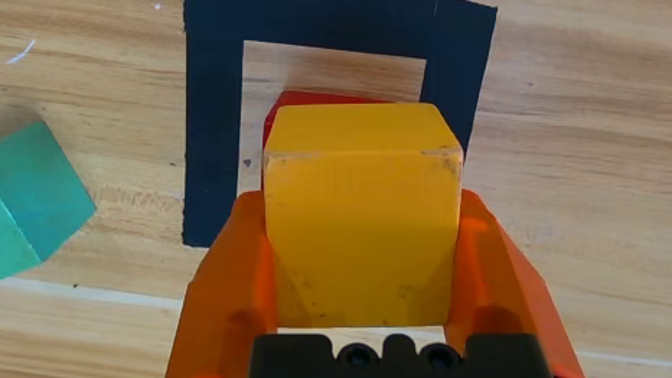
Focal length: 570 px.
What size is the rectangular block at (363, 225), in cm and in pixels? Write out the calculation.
True size: about 5.3 cm
Endpoints: (362, 106), (365, 325)
Apparent size = sqrt((365 - 362)^2 + (325 - 106)^2) = 219 px
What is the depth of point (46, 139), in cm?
20.6
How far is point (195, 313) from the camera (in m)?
0.10
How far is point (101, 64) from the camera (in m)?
0.20
